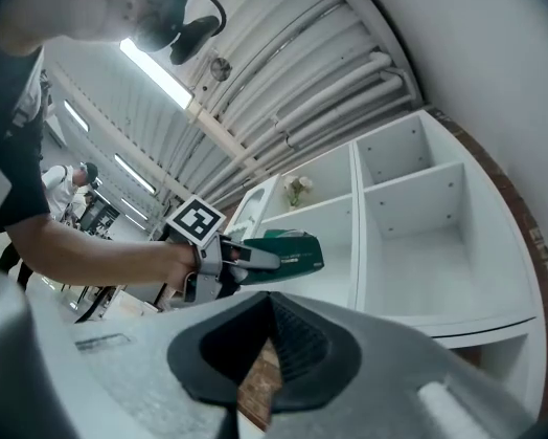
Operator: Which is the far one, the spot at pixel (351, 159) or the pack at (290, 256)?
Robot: the spot at pixel (351, 159)
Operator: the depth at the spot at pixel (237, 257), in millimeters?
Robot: 239 millimeters
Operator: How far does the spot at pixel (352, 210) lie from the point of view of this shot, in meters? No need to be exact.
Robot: 0.38 meters
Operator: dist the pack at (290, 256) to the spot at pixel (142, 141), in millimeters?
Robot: 3634 millimeters
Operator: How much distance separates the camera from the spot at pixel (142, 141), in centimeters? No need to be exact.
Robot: 232 centimeters
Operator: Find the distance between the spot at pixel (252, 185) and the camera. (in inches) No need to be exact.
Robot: 78 inches
